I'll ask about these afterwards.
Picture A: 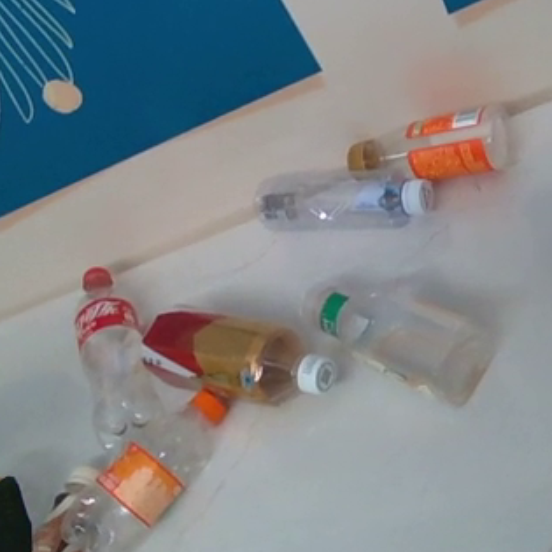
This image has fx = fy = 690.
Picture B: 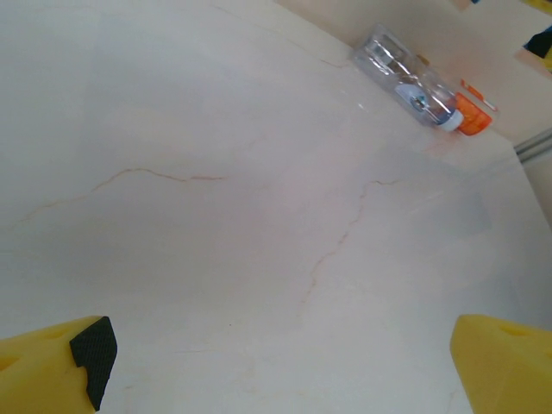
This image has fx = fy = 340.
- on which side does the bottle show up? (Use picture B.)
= right
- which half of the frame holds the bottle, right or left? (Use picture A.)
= right
